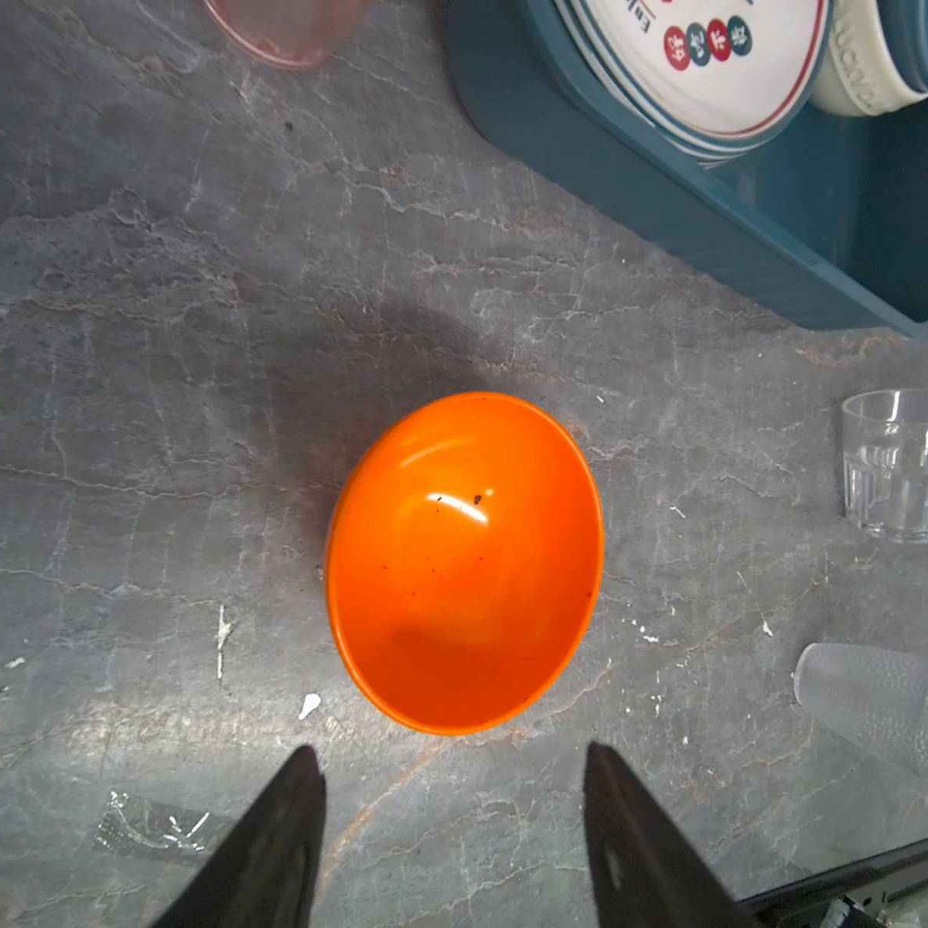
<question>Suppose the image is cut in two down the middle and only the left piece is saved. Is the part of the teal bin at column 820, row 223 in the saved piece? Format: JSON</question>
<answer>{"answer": "no"}</answer>
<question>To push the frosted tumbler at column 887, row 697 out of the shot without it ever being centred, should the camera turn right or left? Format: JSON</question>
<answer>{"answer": "left"}</answer>
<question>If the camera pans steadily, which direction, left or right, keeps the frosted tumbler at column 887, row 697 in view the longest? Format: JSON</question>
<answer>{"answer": "right"}</answer>
